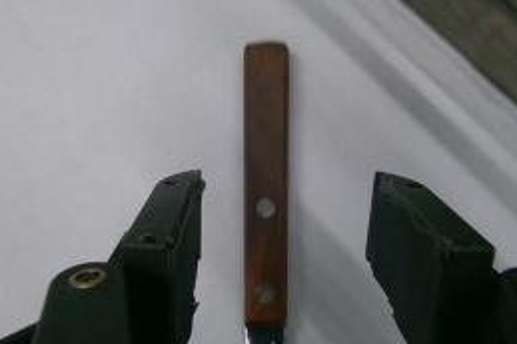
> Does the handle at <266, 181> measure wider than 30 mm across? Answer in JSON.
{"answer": false}
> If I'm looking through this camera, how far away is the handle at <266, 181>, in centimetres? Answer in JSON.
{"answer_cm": 14.5}
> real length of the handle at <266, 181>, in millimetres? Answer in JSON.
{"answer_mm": 95}
